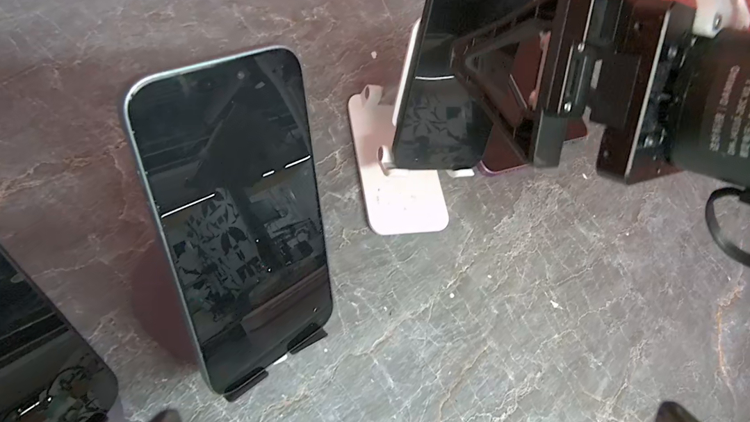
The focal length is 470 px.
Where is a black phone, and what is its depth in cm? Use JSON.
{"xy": [217, 119], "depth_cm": 18.1}
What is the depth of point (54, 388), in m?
0.161
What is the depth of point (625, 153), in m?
0.177
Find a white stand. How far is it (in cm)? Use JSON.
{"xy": [403, 195], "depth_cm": 35.2}
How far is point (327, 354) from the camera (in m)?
0.284
